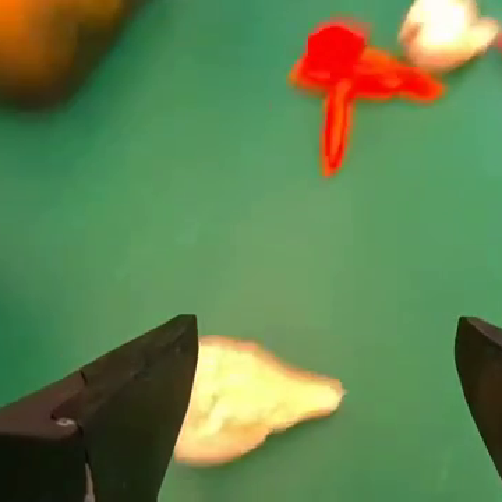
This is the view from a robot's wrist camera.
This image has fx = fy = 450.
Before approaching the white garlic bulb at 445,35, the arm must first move 3.1 inches to the right and 3.4 inches up.
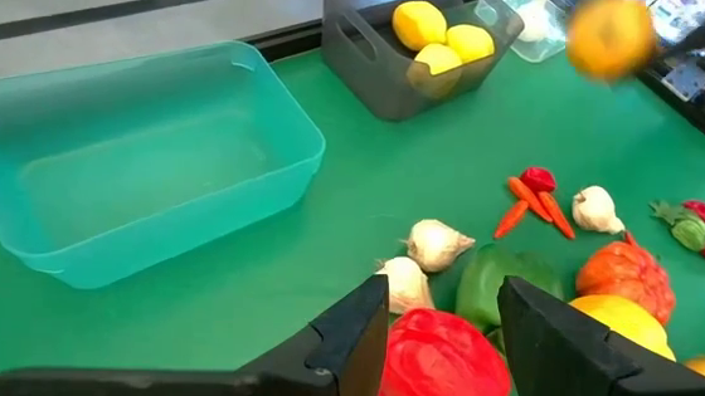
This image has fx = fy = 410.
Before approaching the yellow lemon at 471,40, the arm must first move 2.7 inches to the right and 3.8 inches up.
